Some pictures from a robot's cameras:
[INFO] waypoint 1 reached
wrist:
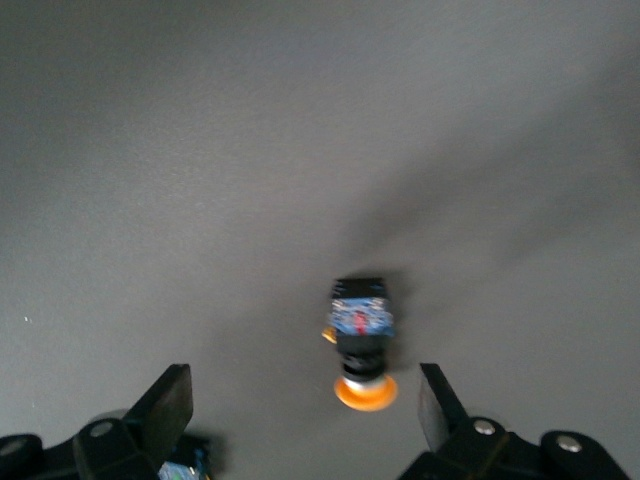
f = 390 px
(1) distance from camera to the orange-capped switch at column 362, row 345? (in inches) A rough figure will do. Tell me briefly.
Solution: Depth: 9 in.
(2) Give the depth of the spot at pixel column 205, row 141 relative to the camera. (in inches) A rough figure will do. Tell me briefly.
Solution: 9 in, roughly.
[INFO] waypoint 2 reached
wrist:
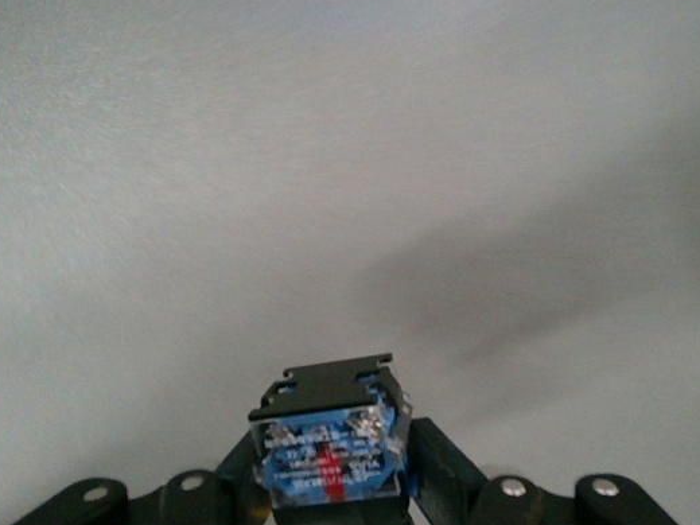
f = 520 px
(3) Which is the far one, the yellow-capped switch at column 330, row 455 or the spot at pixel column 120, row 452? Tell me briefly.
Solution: Looks like the spot at pixel column 120, row 452.
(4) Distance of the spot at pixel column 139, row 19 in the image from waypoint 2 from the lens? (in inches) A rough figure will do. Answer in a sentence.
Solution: That's 7 in.
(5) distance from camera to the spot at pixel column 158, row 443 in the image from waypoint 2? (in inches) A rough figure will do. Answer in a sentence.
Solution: The spot at pixel column 158, row 443 in the image from waypoint 2 sits about 10 in away.
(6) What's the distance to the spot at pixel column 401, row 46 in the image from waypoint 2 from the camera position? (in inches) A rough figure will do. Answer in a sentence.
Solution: The depth is 7 in.
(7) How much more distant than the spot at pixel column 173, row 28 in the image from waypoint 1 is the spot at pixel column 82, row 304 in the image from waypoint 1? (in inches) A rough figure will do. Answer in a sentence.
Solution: The spot at pixel column 82, row 304 in the image from waypoint 1 sits 3 in further back.
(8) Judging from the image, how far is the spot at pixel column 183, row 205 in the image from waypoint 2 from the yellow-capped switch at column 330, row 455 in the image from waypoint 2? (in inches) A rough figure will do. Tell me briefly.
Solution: Around 5 in.
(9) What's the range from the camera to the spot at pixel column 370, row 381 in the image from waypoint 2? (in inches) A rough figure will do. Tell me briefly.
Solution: Around 5 in.
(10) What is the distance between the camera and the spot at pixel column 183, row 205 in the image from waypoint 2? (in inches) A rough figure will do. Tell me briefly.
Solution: 8 in from the camera.
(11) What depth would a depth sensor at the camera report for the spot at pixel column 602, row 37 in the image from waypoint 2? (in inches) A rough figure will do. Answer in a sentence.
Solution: It's roughly 7 in from the lens.
